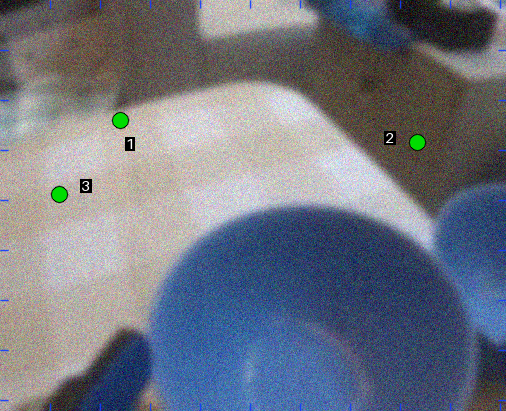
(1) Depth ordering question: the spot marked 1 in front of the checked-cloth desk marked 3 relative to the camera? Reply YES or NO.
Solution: NO
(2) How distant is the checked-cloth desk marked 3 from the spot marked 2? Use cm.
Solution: 56.8 cm
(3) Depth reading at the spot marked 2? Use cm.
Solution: 67.8 cm
